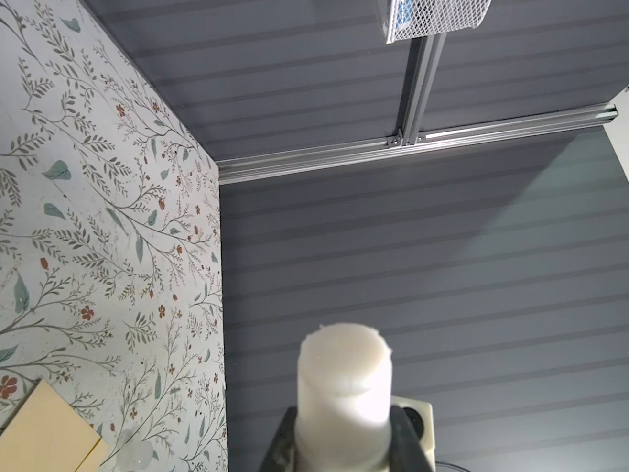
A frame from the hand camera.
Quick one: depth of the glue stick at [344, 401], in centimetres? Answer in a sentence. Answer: The camera's distance to the glue stick at [344, 401] comes out to 6.9 centimeters.
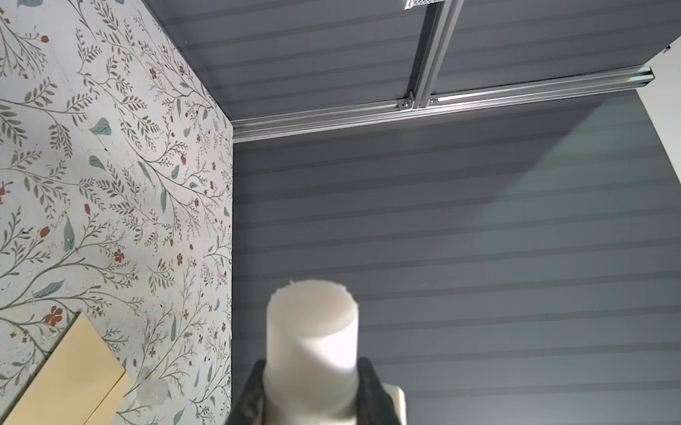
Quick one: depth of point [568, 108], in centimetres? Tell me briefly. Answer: The camera's distance to point [568, 108] comes out to 76.9 centimeters.
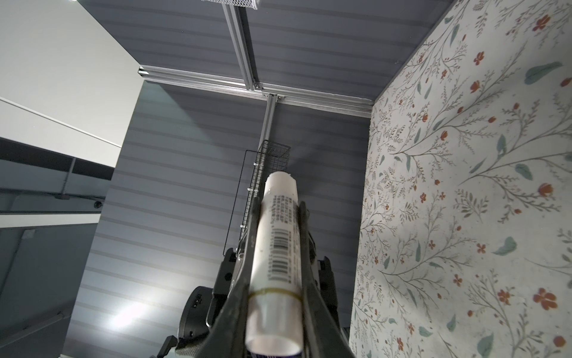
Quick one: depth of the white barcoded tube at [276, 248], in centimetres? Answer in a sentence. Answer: The camera's distance to the white barcoded tube at [276, 248] comes out to 9.8 centimeters.
